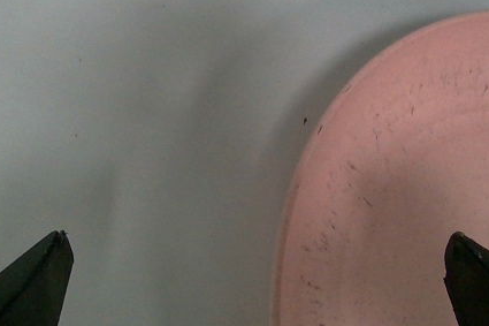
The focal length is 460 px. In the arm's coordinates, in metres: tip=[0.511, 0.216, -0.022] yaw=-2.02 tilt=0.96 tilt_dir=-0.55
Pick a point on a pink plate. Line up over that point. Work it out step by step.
Pink plate: at (449, 137)
Where the gripper would land: (204, 274)
Error right in the picture: about 0.095 m
Error up in the picture: about 0.055 m
Picture right, in the arm's axes = (cos(yaw), sin(yaw)) = (cos(-2.02), sin(-2.02)) = (-0.434, -0.901)
Picture up, in the arm's axes = (-sin(yaw), cos(yaw)) = (0.901, -0.434)
Move = error right * picture right + error up * picture up = 0.095 * (-0.434, -0.901) + 0.055 * (0.901, -0.434) = (0.008, -0.109) m
Target = tip + move = (0.511, 0.216) + (0.008, -0.109) = (0.519, 0.107) m
Length of the move = sqrt(0.008^2 + (-0.109)^2) = 0.109 m
Lined up before moving (within 0.02 m)? 0.109 >= 0.02, so no
